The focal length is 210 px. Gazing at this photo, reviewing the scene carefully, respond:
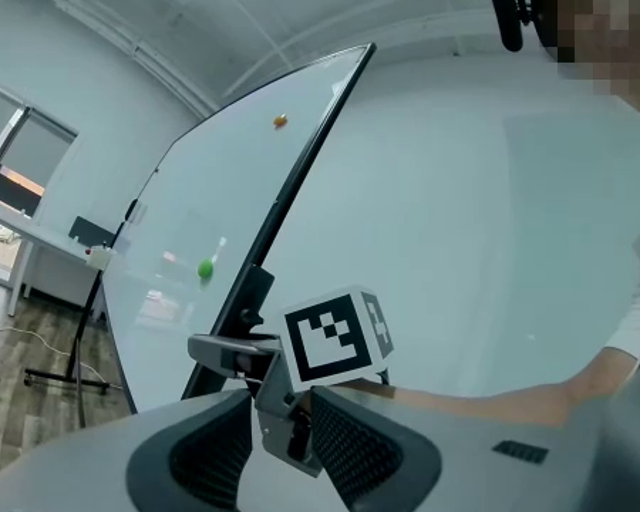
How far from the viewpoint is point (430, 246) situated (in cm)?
83.5

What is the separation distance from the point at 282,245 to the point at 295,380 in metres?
1.134

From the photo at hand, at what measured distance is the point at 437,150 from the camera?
1035mm

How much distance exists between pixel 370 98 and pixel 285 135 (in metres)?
1.658

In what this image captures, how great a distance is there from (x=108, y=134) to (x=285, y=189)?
2.732 meters

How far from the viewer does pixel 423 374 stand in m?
0.629

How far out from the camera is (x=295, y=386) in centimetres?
12.9

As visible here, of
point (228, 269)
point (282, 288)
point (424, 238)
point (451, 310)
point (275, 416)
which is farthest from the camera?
point (282, 288)

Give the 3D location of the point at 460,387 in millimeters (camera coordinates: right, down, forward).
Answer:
(456, 387, 559)

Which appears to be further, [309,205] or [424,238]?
[309,205]

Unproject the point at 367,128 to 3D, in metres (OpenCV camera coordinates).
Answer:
(0.339, -0.853, 1.388)

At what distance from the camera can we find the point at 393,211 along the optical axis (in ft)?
3.269

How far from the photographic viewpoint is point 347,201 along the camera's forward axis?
1.161 metres

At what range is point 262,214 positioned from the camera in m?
0.282

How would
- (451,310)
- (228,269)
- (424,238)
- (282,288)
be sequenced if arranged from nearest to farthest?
(228,269), (451,310), (424,238), (282,288)

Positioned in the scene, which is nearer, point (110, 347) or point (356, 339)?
point (356, 339)

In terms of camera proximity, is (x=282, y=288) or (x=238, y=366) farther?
(x=282, y=288)

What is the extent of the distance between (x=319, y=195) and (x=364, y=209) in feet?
1.089

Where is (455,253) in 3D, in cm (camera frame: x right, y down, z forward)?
(51.0, -1.8, 77.4)

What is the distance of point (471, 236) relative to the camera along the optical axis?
772 mm

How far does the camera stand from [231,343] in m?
0.162

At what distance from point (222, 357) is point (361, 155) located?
1.366 meters

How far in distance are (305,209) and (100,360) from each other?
1.991 meters
